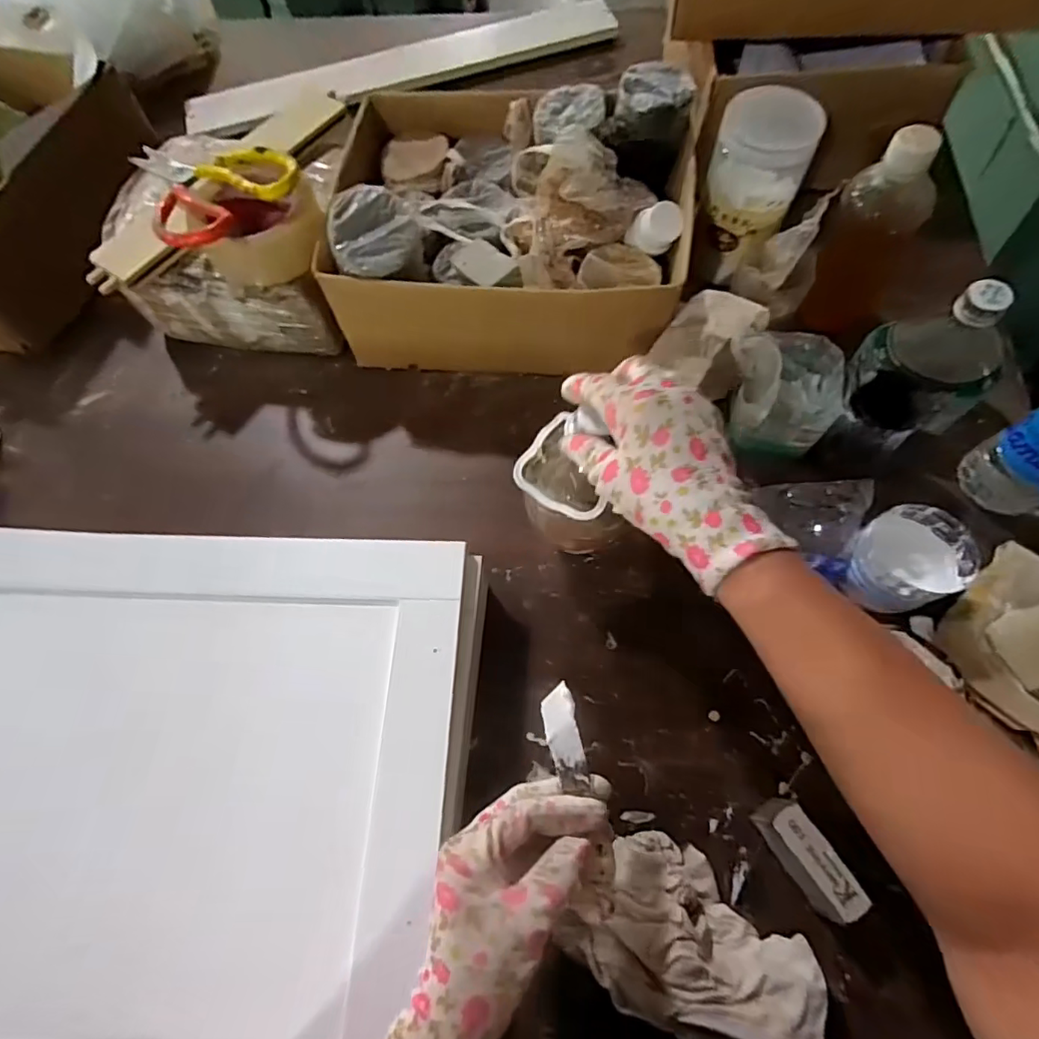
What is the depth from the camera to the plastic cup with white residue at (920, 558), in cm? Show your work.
Edges: (845, 558), (980, 557)
True span across the line of sight ~ 10.4 cm
Span in the image = sqrt((980 - 845)**2 + (558 - 557)**2) = 135 px
Focal length ~ 560 px
Distance from the camera = focal length * true span / span in the image = 560 * 10.4 / 135 = 43.1 cm
